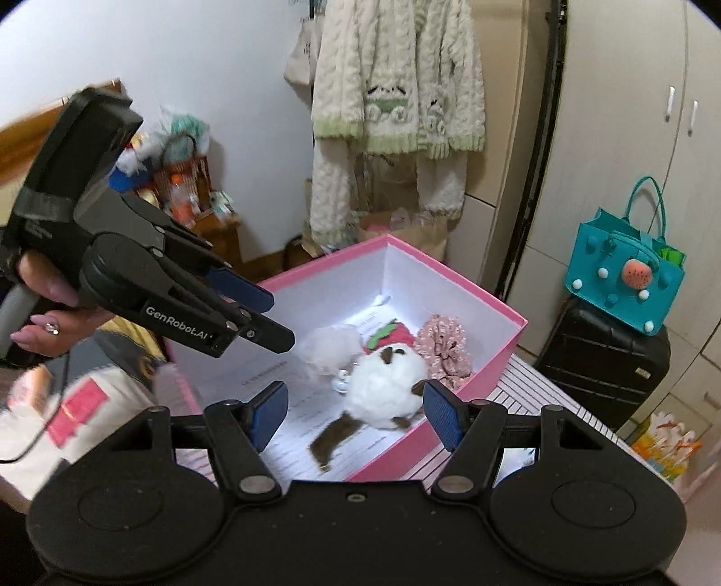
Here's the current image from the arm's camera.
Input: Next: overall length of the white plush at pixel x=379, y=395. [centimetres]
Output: 8.1
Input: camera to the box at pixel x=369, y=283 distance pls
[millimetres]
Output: 429
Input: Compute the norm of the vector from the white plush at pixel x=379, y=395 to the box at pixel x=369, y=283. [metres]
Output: 0.179
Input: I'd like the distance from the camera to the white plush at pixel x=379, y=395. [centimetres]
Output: 28.6
